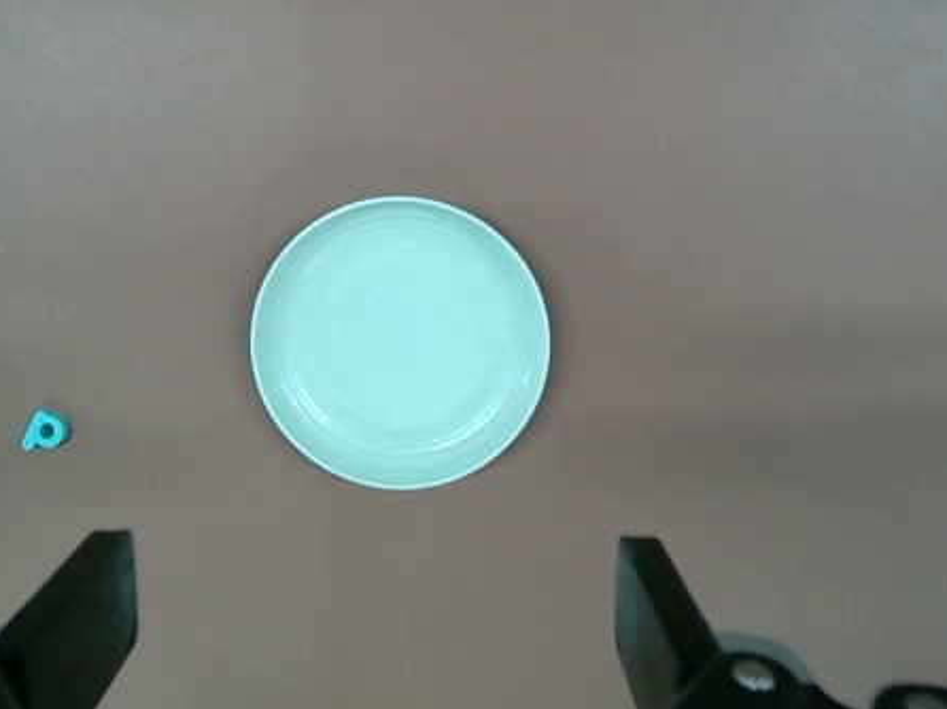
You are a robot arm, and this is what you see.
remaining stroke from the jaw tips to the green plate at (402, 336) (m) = 0.396
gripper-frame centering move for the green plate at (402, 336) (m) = 0.010 to the left / 0.041 down
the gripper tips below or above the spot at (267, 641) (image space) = above
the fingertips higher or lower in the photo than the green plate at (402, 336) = lower
